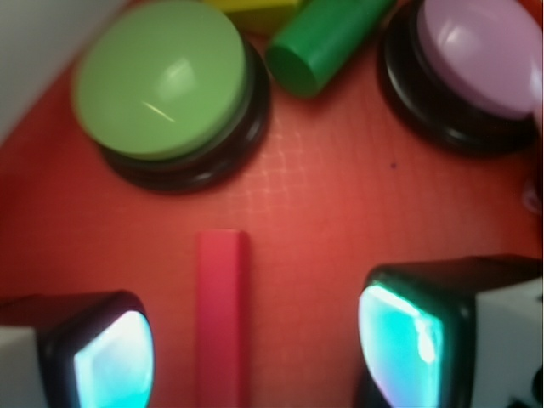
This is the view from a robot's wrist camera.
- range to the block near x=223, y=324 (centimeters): 10
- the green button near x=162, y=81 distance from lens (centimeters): 10
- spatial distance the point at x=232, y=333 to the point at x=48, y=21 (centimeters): 16
